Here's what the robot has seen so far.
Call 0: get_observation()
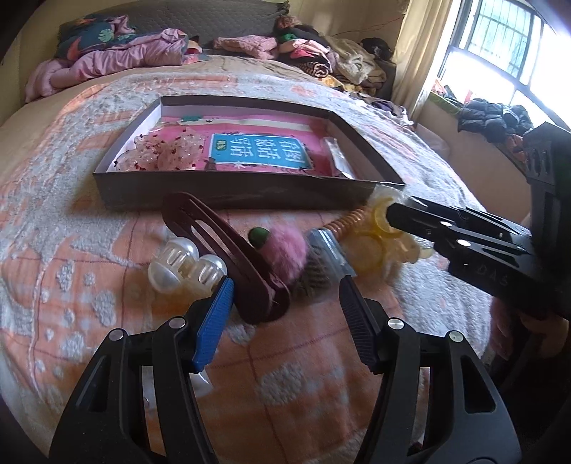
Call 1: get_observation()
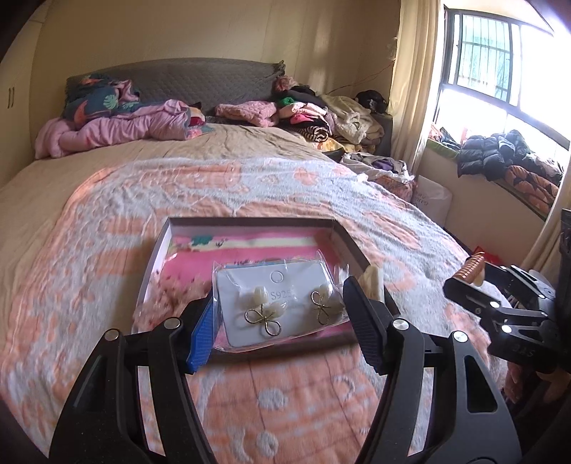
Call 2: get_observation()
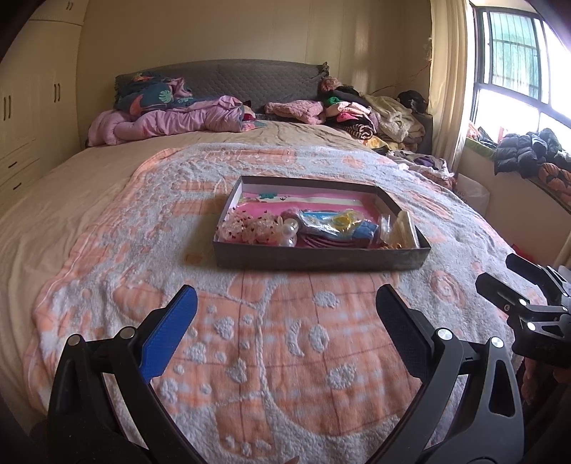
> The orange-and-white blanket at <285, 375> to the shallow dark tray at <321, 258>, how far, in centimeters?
14.1
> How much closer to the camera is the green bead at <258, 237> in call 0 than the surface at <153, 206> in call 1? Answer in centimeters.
27.9
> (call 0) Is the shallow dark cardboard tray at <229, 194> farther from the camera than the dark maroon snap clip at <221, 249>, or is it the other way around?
shallow dark cardboard tray
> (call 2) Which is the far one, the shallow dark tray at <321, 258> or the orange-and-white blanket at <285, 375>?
shallow dark tray
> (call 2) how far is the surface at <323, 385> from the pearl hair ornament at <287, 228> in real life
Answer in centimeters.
18.6
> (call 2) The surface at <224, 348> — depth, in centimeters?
17.5
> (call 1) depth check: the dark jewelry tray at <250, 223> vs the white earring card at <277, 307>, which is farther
dark jewelry tray
